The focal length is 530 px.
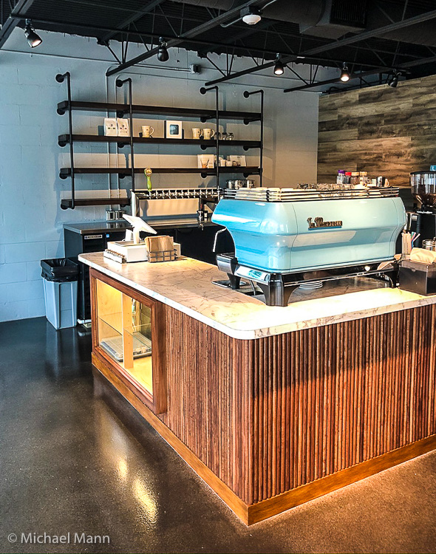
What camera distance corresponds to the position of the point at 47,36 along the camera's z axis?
20.4 ft

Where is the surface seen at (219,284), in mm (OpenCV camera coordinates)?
(7, 48, 3287)

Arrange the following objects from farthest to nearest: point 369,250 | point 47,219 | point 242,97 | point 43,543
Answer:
point 242,97 > point 47,219 > point 369,250 > point 43,543

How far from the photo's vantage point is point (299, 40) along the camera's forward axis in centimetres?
705

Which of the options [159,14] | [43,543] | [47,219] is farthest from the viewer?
[47,219]

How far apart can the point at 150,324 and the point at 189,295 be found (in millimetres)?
513

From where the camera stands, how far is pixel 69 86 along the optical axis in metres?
6.09

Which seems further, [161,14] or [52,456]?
[161,14]

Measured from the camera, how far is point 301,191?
279cm

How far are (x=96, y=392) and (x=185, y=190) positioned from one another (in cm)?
365

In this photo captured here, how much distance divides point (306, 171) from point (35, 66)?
4.36 metres

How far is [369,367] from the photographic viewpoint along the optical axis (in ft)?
9.29

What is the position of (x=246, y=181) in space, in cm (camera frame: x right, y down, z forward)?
(41, -137, 763)

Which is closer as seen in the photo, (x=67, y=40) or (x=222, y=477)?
(x=222, y=477)

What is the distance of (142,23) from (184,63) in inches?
47.3

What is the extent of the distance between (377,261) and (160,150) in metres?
4.71

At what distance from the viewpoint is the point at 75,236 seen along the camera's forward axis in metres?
6.15

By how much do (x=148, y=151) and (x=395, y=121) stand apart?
11.1 feet

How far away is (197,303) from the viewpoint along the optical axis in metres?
2.84

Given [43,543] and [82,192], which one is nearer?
[43,543]

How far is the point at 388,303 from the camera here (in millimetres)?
2787

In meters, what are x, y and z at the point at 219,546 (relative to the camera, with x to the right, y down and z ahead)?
(0.00, 1.20, 2.39)

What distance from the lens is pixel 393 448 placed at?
3.00m
